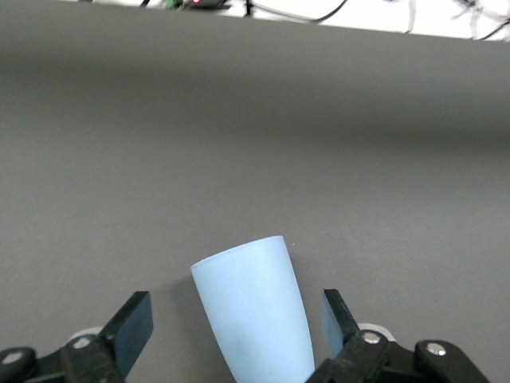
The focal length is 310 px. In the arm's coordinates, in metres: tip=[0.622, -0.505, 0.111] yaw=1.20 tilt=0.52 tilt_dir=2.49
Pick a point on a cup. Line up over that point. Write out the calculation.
Cup: at (255, 311)
Spot straight below the gripper: (232, 315)
Error right in the image ≈ 0.015 m
Error up in the image ≈ 0.002 m
Image right, in the arm's axes = (cos(yaw), sin(yaw)) = (cos(1.20), sin(1.20)) = (0.362, 0.932)
Image up, in the arm's axes = (-sin(yaw), cos(yaw)) = (-0.932, 0.362)
Move = error right · image right + error up · image up = 0.015 · (0.362, 0.932) + 0.002 · (-0.932, 0.362) = (0.004, 0.015) m
Goal = tip + move = (0.622, -0.505) + (0.004, 0.015) = (0.626, -0.490) m
Distance to move = √(0.004² + 0.015²) = 0.016 m
Lined up before moving (within 0.02 m)? 0.016 < 0.02, so yes
